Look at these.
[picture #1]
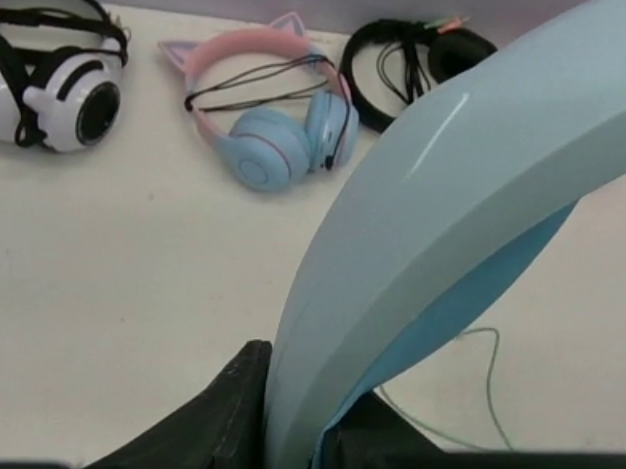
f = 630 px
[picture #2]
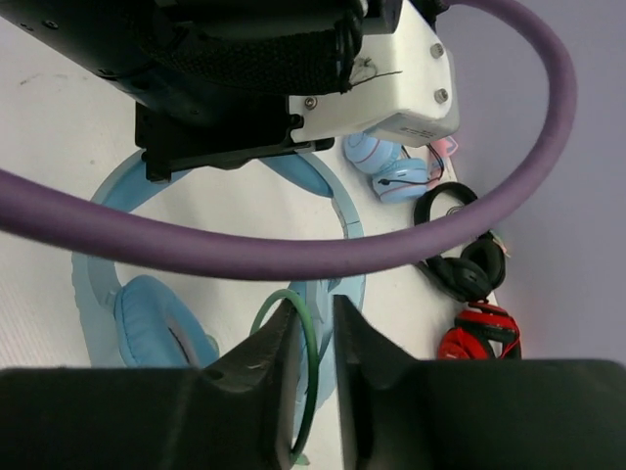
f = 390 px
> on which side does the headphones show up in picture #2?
right
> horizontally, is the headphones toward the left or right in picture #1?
left
